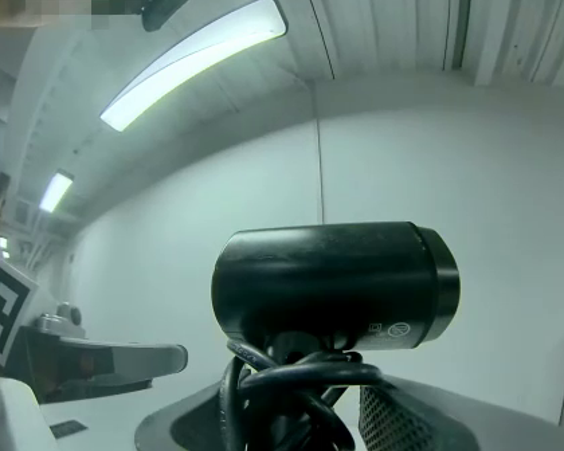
The surface at [310, 244] is it farther from camera than the surface at [171, 265]? Answer yes or no. No
In the actual world, the surface at [144, 191] is how far from the surface at [171, 265]? Use a full sentence. distance from the surface at [144, 191] to the surface at [171, 265] is roughly 93.5 cm
Which has the lower depth value, the surface at [241, 187] or the surface at [129, 234]? Use a full sentence. Between the surface at [241, 187] and the surface at [129, 234], the one closer to the camera is the surface at [241, 187].
Estimate how far from the lens the surface at [144, 191] is. Use a full sentence. The camera's distance to the surface at [144, 191] comes out to 170.0 cm.
is the surface at [414, 161] nearer to camera compared to the surface at [281, 136]
Answer yes or no. Yes
Checking: how far is the surface at [281, 136] from the surface at [241, 187]? Use a full sentence. distance from the surface at [281, 136] to the surface at [241, 187] is roughly 37.5 cm
